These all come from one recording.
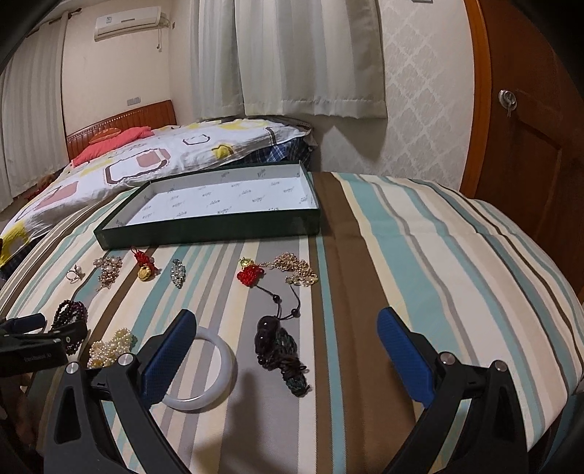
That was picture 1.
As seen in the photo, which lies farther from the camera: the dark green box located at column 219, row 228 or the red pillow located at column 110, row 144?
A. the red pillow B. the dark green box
A.
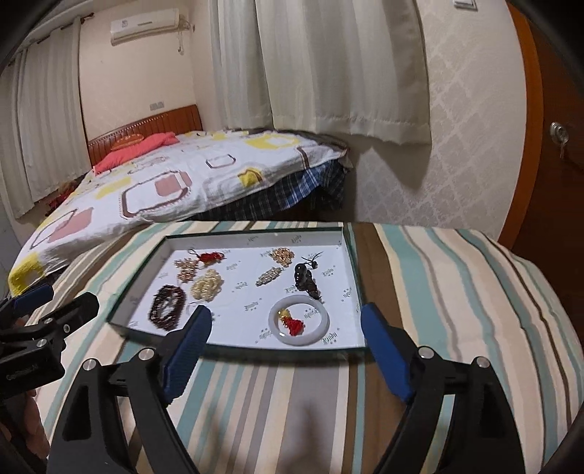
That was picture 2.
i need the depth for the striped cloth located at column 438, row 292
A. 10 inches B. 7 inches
A.
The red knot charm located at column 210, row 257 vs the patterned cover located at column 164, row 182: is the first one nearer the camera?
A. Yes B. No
A.
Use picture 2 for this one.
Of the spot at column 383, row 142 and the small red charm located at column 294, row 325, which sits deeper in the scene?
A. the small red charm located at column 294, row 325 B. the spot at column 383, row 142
B.
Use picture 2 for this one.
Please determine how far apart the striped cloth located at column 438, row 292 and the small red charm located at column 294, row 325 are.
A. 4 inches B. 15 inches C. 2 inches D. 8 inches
D.
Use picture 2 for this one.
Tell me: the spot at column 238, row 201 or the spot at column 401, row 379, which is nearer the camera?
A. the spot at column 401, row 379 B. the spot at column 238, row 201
A.
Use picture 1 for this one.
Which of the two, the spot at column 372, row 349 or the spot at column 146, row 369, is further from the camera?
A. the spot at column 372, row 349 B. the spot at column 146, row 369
A.
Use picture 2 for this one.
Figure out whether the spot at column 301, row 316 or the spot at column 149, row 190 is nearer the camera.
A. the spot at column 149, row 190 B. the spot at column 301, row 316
B.
